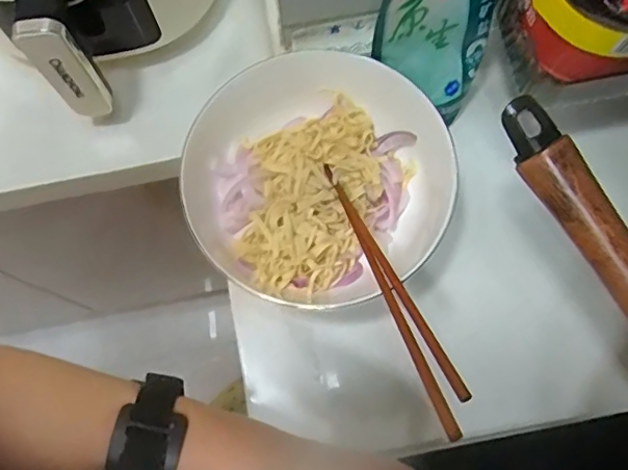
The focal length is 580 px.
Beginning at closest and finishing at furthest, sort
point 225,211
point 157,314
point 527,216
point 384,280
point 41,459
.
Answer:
point 41,459
point 384,280
point 225,211
point 527,216
point 157,314

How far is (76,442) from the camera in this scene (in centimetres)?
29.9

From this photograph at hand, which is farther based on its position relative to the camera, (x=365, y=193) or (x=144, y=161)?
(x=144, y=161)

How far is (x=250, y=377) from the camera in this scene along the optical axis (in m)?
0.47

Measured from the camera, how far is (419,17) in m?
0.44

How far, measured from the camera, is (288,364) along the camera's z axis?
1.578 feet

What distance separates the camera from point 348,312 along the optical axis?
19.37 inches

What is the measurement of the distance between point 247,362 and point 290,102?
219mm

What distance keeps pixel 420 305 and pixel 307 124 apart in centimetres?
18.3

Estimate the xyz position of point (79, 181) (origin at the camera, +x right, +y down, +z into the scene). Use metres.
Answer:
(-0.225, -0.051, 0.557)

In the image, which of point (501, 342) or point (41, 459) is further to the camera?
point (501, 342)

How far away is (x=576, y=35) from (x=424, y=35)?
0.368ft

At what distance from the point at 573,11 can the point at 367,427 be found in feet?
1.12

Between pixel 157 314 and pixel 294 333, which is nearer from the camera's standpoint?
pixel 294 333

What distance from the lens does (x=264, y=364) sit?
47.7 centimetres

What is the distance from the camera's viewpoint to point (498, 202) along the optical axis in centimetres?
53.3

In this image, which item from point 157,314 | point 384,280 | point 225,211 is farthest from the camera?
point 157,314

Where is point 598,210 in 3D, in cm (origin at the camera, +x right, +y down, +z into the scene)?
(15.4, -1.3, 31.6)

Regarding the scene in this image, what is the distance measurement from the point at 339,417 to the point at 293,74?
28.1 centimetres

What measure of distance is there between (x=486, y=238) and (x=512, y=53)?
160 millimetres

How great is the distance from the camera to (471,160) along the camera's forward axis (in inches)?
21.27

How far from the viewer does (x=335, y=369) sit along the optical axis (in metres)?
0.48

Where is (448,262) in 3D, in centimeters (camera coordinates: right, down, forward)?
(11.7, 2.4, 50.7)
